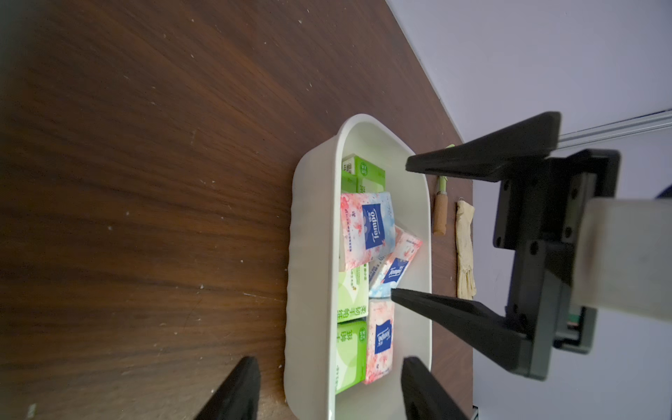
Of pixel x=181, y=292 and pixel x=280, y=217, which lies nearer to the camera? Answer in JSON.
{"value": "pixel x=181, y=292"}
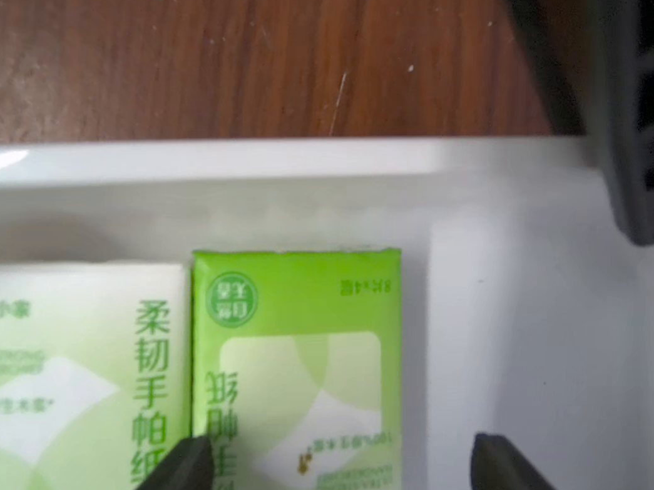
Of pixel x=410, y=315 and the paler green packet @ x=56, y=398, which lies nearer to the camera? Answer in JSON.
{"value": "paler green packet @ x=56, y=398"}
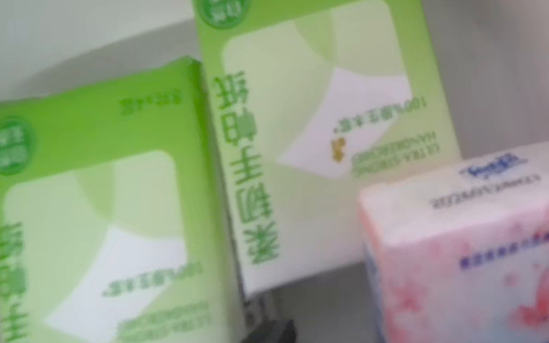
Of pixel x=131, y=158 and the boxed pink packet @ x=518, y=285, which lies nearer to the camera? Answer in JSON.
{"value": "boxed pink packet @ x=518, y=285"}
